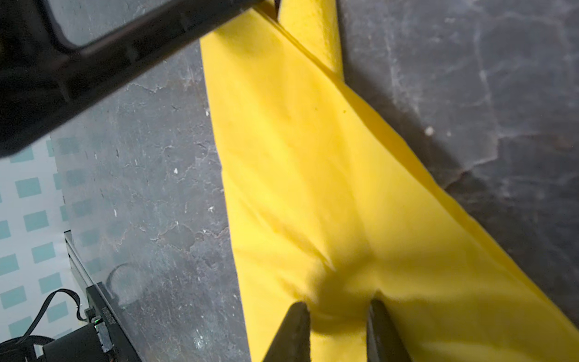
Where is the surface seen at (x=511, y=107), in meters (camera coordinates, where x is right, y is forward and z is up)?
(0.045, 0.055, 0.014)

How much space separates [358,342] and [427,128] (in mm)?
65

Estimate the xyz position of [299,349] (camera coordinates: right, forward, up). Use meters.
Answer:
(0.003, 0.080, -0.038)

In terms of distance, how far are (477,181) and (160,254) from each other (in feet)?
0.777

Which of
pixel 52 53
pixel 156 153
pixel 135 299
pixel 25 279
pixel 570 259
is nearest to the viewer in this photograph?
pixel 570 259

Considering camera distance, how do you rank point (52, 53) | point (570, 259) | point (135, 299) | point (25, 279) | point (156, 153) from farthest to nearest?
point (25, 279) > point (135, 299) > point (156, 153) > point (52, 53) > point (570, 259)

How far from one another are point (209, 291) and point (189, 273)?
0.083ft

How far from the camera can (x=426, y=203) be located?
6.9 centimetres

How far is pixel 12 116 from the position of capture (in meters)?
0.073

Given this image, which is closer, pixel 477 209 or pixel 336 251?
pixel 477 209

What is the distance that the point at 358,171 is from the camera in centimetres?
8.0

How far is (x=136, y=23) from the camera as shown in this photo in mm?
83

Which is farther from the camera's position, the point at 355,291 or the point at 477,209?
the point at 355,291

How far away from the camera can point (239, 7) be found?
0.292 ft

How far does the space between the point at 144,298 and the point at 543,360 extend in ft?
1.052

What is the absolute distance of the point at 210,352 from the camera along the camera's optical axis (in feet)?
0.716

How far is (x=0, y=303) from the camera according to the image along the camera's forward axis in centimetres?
66.4

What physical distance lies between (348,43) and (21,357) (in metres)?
0.468

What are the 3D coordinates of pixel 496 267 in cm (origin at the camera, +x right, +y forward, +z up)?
(4.4, 6.1, -1.7)

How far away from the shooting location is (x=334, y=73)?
81mm

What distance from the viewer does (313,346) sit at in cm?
11.0

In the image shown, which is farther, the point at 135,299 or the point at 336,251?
the point at 135,299

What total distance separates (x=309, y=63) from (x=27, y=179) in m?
0.726
